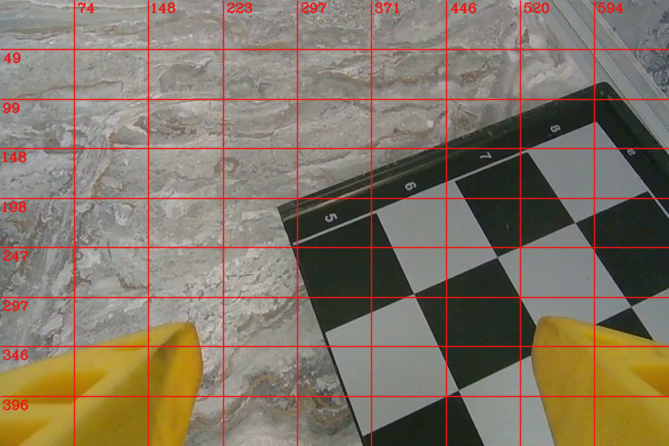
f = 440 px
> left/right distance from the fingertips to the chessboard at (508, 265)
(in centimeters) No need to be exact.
6 centimetres right
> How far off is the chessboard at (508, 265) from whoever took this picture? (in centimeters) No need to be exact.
~19 centimetres
